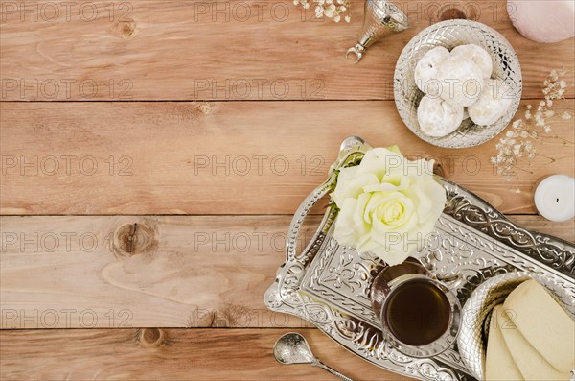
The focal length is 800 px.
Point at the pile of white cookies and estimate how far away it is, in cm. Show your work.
Location: (458, 89)
Edges: (424, 96), (504, 83)
Size in the image = sqrt((504 - 424)**2 + (96 - 83)**2) = 81 px
Real size ~ 6.7 cm
Distance from the camera = focal length * real size / size in the image = 800 * 6.7 / 81 = 66.2 cm
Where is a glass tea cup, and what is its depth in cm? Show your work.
Location: (415, 309)
Edges: (384, 268), (445, 349)
Size in the image = sqrt((445 - 384)**2 + (349 - 268)**2) = 101 px
Real size ~ 8.0 cm
Distance from the camera = focal length * real size / size in the image = 800 * 8.0 / 101 = 63.4 cm
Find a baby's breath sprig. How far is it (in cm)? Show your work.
Location: (531, 129)
Edges: (501, 174), (565, 70)
Size in the image = sqrt((565 - 501)**2 + (174 - 70)**2) = 122 px
Real size ~ 10.7 cm
Distance from the camera = focal length * real size / size in the image = 800 * 10.7 / 122 = 70.2 cm
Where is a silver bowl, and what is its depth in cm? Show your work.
Location: (449, 41)
Edges: (402, 117), (508, 42)
Size in the image = sqrt((508 - 402)**2 + (117 - 42)**2) = 130 px
Real size ~ 11.0 cm
Distance from the camera = focal length * real size / size in the image = 800 * 11.0 / 130 = 67.7 cm
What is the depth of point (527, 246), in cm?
68.4
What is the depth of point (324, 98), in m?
0.708
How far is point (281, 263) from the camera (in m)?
0.715
